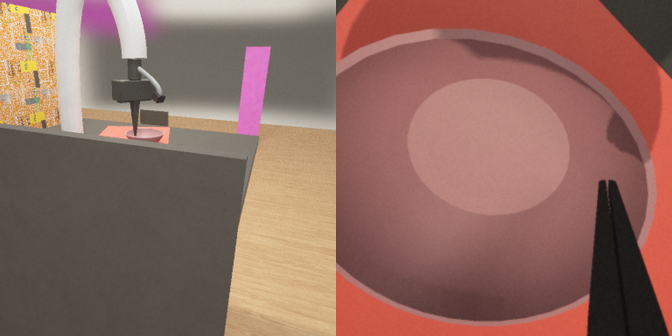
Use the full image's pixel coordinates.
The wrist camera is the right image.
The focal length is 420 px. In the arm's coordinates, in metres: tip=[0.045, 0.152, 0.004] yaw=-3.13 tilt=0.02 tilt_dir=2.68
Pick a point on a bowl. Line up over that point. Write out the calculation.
Bowl: at (463, 174)
Going straight down, the gripper lands at: (601, 148)
Offset right in the picture ≈ -0.059 m
Offset up in the picture ≈ -0.019 m
Picture right, in the arm's axes = (cos(yaw), sin(yaw)) = (cos(-3.13), sin(-3.13)) = (-1.000, -0.012)
Picture up, in the arm's axes = (-sin(yaw), cos(yaw)) = (0.012, -1.000)
Move = offset right × picture right + offset up × picture up = -0.059 × (-1.000, -0.012) + (-0.019) × (0.012, -1.000) = (0.059, 0.020) m
Goal = tip + move = (0.045, 0.152) + (0.059, 0.020) = (0.104, 0.172) m
Distance to move = √(0.059² + 0.020²) = 0.062 m
Lined up before the move (within 0.02 m)? 0.062 ≥ 0.02, so no
